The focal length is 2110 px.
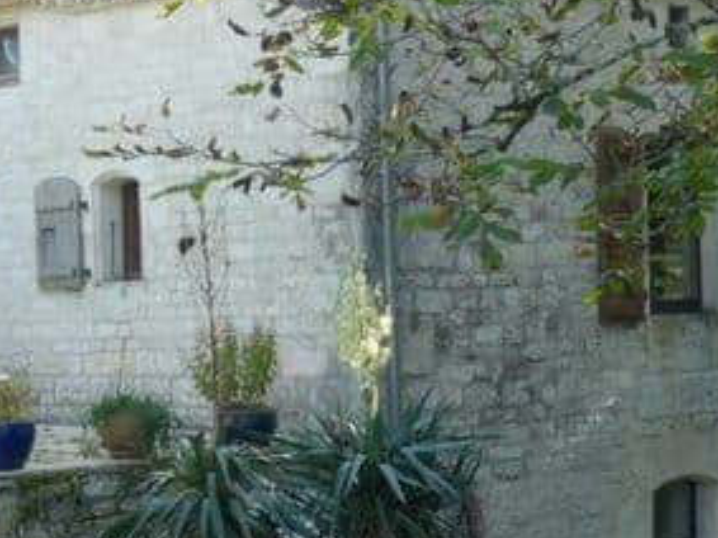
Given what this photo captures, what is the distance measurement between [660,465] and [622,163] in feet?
7.61

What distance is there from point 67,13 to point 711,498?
6.24 m

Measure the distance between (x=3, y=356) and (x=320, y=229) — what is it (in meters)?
3.64

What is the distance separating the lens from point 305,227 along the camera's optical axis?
14.3 metres

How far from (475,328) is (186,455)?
14.6 ft

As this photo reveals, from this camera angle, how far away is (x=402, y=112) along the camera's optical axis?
31.5ft

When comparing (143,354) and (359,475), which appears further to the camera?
(143,354)

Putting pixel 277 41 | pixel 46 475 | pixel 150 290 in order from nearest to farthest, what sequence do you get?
pixel 277 41
pixel 46 475
pixel 150 290

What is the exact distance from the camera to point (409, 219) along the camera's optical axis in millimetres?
8771

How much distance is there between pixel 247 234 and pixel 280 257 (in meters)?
0.34

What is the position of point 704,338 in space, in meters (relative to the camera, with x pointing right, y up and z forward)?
(2.67, -0.54, 16.34)

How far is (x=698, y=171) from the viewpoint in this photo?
374 inches

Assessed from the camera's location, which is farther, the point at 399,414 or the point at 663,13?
the point at 663,13

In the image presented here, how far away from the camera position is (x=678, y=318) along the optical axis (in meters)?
16.2

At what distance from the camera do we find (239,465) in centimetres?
1040

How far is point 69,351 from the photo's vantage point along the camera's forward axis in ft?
52.7

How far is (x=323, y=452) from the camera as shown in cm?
1041

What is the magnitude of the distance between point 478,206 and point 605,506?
716 cm

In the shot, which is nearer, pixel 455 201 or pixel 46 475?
pixel 455 201

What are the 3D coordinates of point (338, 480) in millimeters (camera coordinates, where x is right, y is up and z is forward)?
(-99, -1028, 10265)

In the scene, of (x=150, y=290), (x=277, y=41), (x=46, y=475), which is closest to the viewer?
(x=277, y=41)

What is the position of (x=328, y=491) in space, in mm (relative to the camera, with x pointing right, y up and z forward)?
(-149, -1086, 10352)

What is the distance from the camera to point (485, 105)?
1454cm
